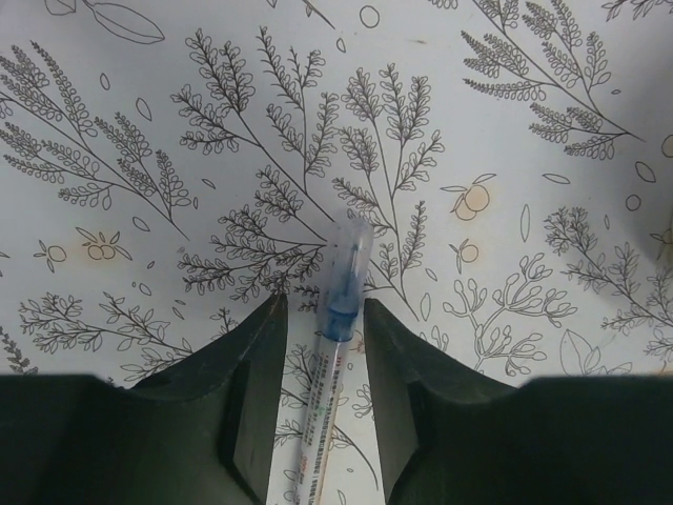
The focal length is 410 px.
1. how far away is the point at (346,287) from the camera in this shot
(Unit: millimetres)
roughly 145 mm
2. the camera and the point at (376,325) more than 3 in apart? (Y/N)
Y
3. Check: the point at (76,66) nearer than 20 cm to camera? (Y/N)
Y
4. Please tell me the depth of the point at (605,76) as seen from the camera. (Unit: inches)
roughly 5.3 in
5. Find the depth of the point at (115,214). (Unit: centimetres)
roughly 13.7 cm
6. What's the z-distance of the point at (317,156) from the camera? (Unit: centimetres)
roughly 13.6 cm
